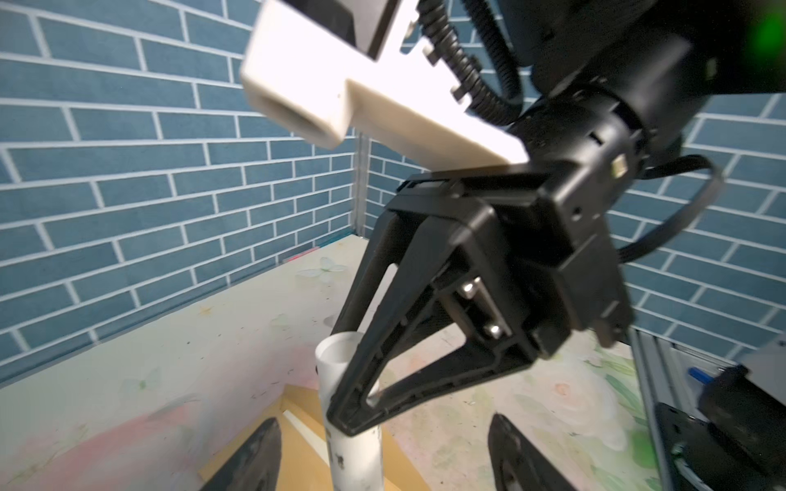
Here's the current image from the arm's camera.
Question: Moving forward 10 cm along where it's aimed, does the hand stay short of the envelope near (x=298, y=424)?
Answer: yes

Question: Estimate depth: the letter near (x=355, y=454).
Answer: 11.4 cm

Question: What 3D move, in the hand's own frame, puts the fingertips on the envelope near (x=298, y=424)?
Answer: left 10.0 cm, then down 22.4 cm, then forward 16.3 cm

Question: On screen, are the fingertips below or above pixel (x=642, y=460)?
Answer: above

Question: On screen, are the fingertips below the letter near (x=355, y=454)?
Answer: no

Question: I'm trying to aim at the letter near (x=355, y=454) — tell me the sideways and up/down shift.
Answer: left 1.0 cm, then down 2.8 cm

